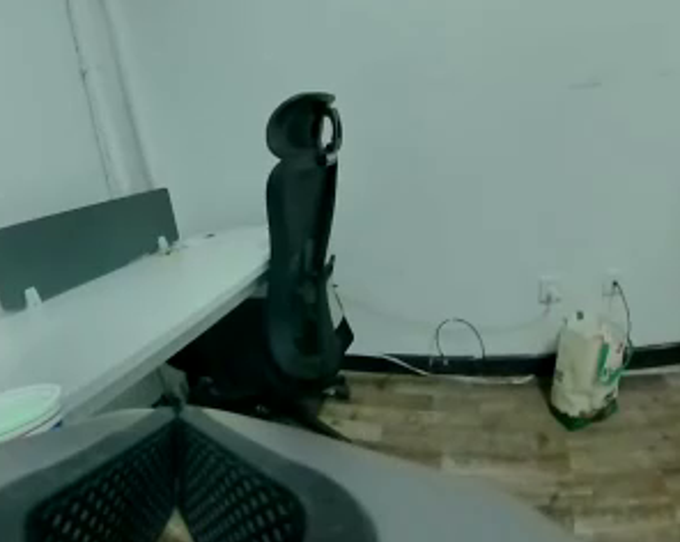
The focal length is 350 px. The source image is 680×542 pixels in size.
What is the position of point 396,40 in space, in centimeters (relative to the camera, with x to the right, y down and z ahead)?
(25.6, -79.7, 116.7)

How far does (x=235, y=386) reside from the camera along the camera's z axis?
1022 millimetres

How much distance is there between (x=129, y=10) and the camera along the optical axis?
116.2 centimetres

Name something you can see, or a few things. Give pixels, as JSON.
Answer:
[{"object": "bag", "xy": [582, 364]}, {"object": "black chair", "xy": [304, 235]}]

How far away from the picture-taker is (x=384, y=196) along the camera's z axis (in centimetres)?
137.1

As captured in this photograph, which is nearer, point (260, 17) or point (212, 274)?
point (212, 274)

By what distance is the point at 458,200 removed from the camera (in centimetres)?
133.9

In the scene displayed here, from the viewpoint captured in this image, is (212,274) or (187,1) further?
(187,1)

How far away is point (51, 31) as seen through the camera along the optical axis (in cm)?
82.8

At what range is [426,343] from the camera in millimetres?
1547

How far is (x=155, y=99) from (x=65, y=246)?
86.5 centimetres

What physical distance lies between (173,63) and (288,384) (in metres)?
1.37

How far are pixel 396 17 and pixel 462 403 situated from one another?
1.42 metres

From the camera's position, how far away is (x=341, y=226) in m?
1.43

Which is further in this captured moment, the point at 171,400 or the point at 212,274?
the point at 171,400

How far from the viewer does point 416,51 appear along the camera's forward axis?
1.18 m

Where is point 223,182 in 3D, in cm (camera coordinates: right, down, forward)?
(-47.7, -38.3, 141.4)

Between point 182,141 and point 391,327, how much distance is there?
3.969ft
